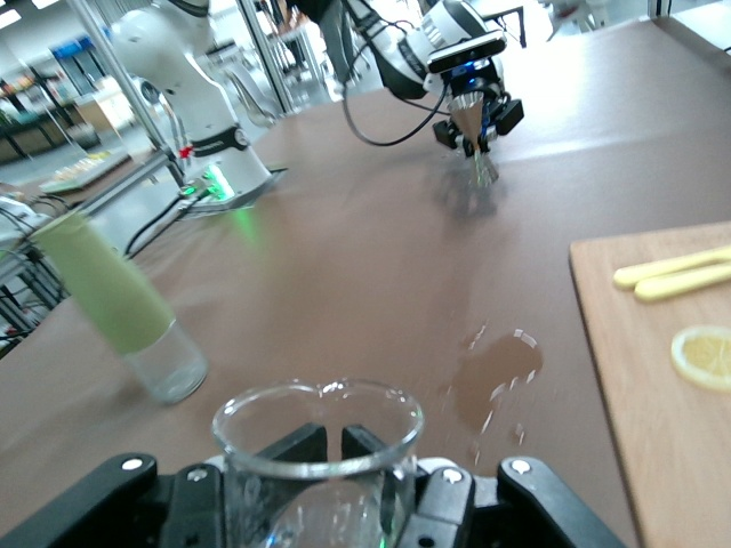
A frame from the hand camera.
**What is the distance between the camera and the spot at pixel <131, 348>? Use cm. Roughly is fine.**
48

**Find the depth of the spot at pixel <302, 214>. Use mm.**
844

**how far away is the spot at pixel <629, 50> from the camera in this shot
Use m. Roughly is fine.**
1.03

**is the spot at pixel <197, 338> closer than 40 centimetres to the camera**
No

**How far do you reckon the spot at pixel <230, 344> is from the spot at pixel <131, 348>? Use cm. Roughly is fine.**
13

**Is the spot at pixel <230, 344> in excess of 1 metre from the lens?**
No

